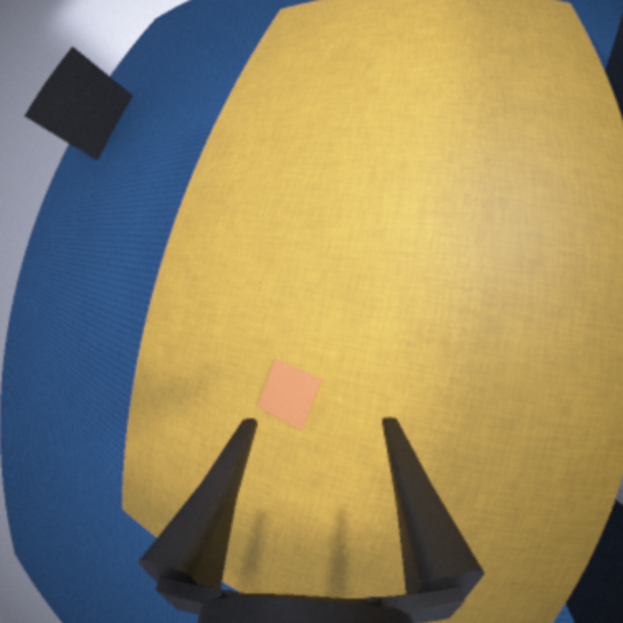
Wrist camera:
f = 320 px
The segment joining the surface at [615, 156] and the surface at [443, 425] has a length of 39 centimeters.
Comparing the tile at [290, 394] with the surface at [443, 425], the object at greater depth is the tile at [290, 394].
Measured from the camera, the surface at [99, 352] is 184 centimeters away.
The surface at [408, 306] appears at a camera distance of 32 centimeters.
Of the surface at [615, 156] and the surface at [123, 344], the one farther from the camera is the surface at [123, 344].
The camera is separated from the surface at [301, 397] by 34 centimeters.
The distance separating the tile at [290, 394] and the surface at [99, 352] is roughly 205 centimeters.
